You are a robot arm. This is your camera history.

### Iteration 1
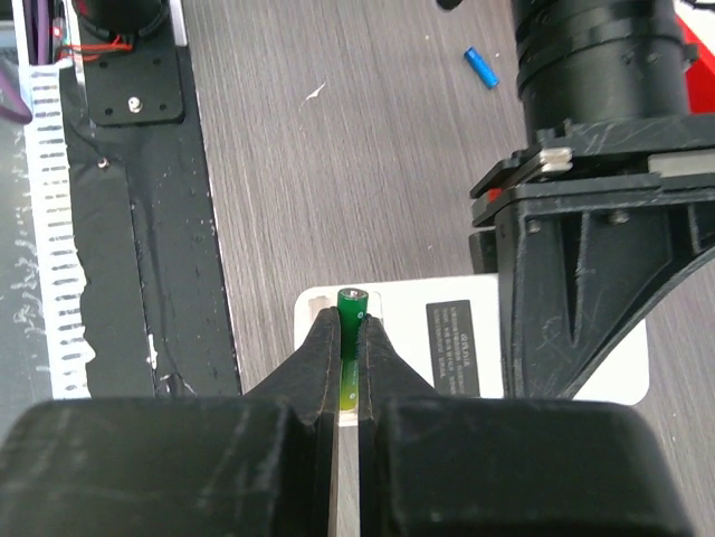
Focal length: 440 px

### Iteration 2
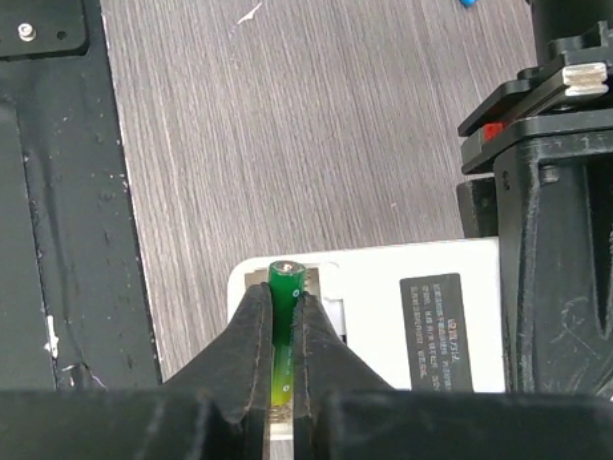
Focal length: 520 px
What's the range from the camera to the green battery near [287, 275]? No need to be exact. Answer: Roughly 5 in.
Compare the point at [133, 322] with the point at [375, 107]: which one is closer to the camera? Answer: The point at [133, 322].
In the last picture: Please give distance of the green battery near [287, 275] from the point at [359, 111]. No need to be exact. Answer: Roughly 10 in.
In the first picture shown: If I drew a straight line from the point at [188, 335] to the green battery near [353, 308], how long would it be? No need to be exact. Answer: Roughly 10 in.
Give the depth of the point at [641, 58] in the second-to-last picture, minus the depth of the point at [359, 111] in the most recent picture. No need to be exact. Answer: -9 in.
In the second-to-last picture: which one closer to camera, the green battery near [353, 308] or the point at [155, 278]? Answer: The green battery near [353, 308].
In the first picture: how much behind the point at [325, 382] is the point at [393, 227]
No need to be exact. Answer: Roughly 11 in.
